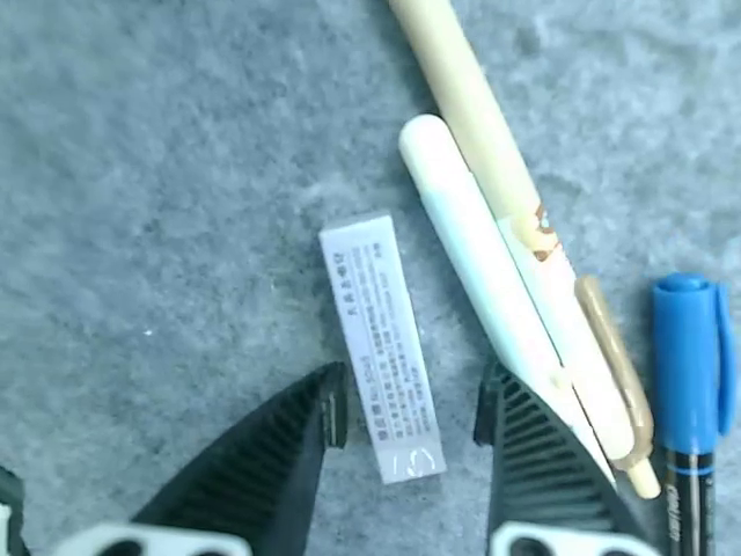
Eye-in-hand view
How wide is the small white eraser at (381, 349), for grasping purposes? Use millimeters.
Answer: 17 mm
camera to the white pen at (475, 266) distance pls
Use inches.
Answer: 4.5 in
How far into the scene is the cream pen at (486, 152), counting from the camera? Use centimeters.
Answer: 11.1 cm
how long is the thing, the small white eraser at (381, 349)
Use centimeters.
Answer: 6.6 cm
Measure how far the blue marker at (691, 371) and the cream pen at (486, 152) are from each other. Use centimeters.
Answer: 6.6 cm
